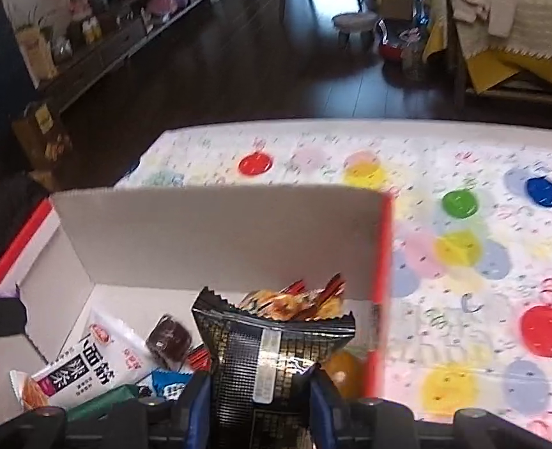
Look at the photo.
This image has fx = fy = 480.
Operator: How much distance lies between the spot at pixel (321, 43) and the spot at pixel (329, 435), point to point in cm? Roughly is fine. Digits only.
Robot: 303
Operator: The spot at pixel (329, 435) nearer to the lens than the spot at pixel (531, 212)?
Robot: yes
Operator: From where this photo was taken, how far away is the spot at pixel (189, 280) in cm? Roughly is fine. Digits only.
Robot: 40
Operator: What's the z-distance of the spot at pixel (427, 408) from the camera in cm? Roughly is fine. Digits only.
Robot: 29
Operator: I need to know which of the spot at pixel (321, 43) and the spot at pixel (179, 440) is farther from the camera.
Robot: spot at pixel (321, 43)
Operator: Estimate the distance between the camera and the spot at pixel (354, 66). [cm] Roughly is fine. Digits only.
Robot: 251
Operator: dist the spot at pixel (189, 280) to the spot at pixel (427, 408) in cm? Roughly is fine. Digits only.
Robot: 22
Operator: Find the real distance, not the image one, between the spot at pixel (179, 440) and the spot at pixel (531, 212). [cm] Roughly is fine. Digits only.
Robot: 43
